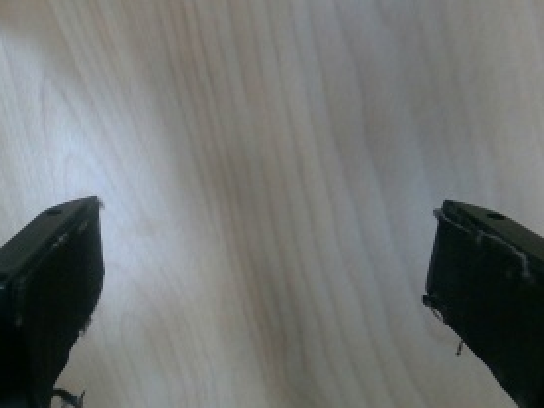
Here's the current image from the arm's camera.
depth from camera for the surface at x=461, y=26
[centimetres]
Around 16.9 centimetres.
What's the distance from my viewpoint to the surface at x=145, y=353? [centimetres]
Around 17.1 centimetres.
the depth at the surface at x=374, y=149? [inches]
Around 6.7 inches.
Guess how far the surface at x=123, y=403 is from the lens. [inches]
Around 6.8 inches.
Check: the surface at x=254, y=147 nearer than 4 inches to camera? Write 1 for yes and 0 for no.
0
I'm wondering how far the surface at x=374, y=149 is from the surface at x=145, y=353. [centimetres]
Around 12.2 centimetres.
